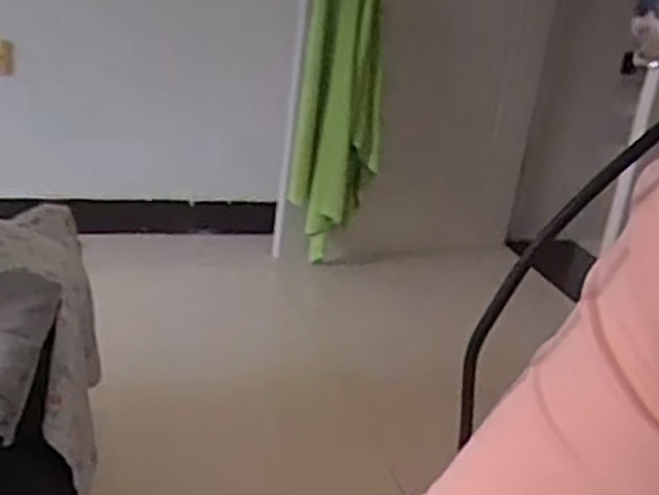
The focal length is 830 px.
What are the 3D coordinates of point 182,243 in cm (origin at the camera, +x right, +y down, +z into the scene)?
(-41.7, -1.3, 236.1)

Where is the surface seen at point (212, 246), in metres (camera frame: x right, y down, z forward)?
(-0.343, -0.005, 2.426)

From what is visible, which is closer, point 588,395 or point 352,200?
point 588,395

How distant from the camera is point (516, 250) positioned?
8.916 ft

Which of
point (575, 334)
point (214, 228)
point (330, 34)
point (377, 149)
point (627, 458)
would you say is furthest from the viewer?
point (214, 228)

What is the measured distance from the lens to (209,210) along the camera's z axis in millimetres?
2311

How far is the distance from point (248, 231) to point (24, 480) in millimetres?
1725

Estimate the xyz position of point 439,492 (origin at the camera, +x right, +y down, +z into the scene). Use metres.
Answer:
(0.045, 0.100, 0.342)

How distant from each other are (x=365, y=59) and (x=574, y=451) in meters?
1.718

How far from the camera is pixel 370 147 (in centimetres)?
209.7

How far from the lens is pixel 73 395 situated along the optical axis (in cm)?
91.5

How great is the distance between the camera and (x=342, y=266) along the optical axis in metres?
2.341

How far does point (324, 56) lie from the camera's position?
68.82 inches

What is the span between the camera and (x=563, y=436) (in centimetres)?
27.8

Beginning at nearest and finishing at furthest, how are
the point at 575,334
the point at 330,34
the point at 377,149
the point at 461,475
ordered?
1. the point at 575,334
2. the point at 461,475
3. the point at 330,34
4. the point at 377,149

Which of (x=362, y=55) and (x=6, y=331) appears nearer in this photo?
(x=6, y=331)

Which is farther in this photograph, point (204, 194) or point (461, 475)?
point (204, 194)

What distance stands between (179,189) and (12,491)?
172.6 centimetres

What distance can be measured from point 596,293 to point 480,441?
0.080 m

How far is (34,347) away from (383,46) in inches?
53.81

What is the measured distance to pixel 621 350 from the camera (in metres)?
0.270

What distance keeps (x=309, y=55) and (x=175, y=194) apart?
874 mm

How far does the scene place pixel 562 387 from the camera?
0.942 ft
